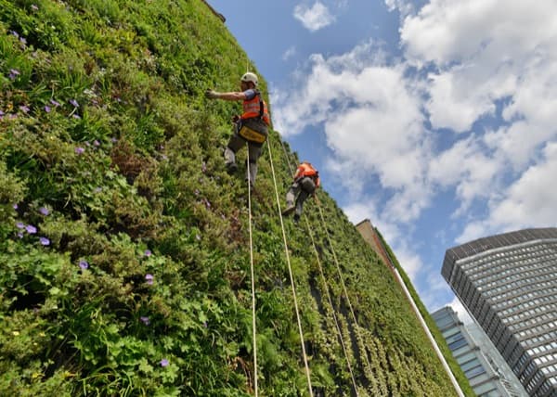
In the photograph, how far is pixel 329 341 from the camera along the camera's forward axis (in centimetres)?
489

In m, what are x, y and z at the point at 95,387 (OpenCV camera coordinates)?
(-1.04, 1.07, 1.77)

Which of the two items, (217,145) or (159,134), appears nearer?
(159,134)

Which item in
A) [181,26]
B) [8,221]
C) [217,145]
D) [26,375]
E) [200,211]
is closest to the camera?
[26,375]

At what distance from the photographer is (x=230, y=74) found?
25.1 ft

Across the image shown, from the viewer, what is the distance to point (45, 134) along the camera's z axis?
7.93 feet

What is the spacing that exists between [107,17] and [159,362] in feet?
14.9

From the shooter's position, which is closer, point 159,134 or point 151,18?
point 159,134

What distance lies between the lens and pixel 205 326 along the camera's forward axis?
104 inches

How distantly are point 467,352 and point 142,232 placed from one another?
63801 millimetres

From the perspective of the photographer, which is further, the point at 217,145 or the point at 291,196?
the point at 291,196

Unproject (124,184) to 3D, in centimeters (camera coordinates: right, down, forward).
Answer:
(-140, -13, 284)

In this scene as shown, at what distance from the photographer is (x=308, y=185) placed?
7305 mm

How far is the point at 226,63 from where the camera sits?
7.79 meters

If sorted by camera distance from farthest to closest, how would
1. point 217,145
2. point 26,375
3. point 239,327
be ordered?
1. point 217,145
2. point 239,327
3. point 26,375

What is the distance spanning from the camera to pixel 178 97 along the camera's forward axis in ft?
15.8

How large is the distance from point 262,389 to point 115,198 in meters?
2.18

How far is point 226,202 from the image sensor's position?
4363mm

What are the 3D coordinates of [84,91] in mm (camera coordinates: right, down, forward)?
(-1918, -1057, 3086)

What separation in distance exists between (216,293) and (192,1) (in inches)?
343

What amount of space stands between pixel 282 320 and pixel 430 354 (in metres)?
9.11

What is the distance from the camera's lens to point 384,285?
12469mm

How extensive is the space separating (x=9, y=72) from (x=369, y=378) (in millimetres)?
6297
